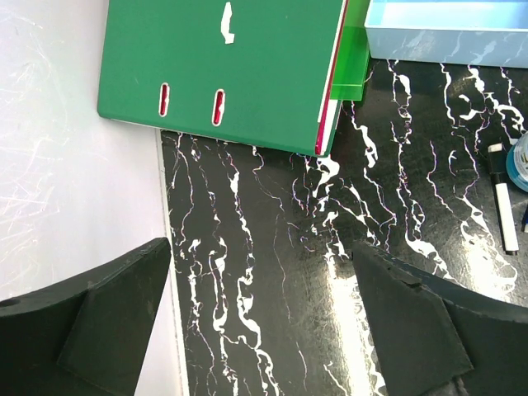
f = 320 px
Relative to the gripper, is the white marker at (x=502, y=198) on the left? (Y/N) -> N.
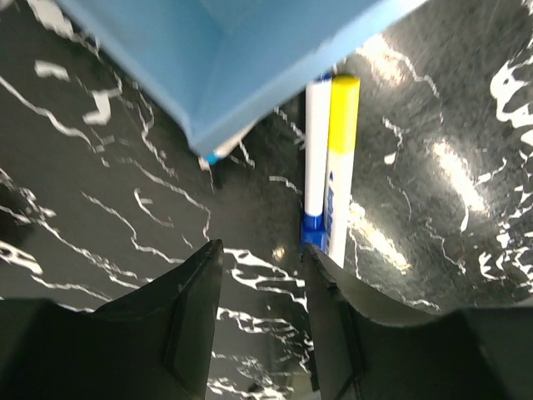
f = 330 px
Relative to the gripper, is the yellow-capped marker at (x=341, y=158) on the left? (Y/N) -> N.
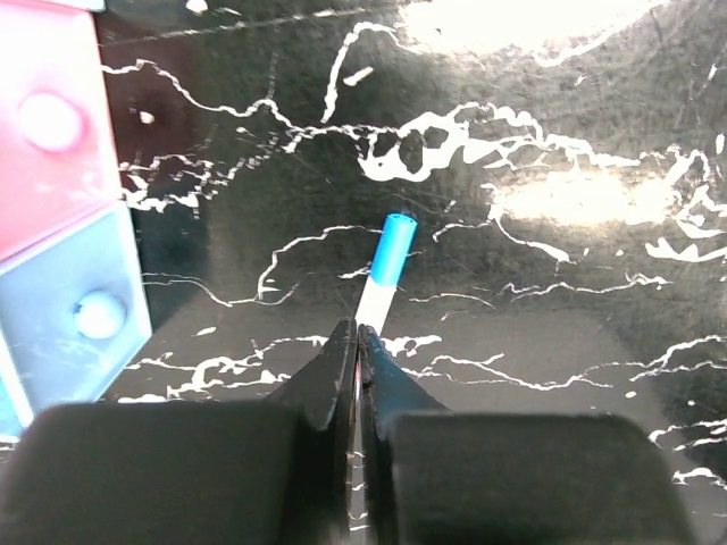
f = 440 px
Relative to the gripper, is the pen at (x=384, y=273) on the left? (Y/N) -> N.
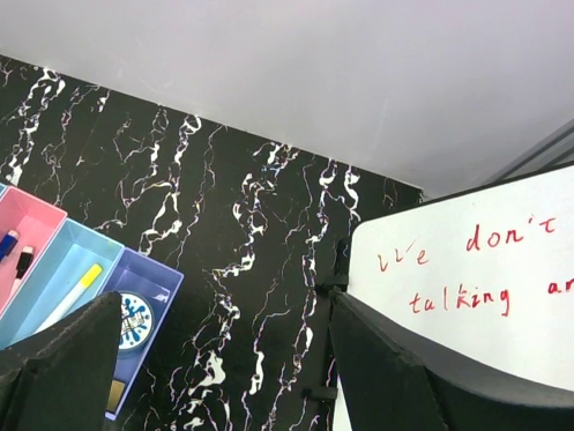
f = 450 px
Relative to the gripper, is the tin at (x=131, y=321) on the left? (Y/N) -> Y.
